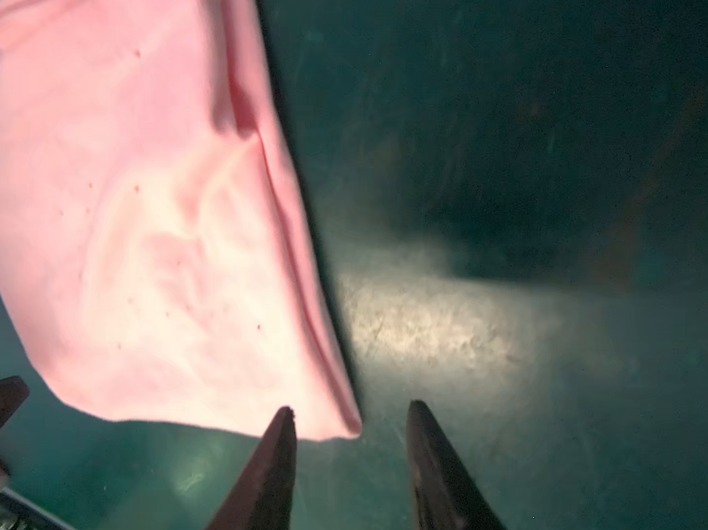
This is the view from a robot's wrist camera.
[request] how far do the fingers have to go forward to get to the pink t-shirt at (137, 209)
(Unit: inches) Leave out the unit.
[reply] 2.8
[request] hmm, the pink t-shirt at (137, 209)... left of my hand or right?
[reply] left
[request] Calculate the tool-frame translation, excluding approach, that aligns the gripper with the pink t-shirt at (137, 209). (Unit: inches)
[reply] 3.4 left, then 1.4 up
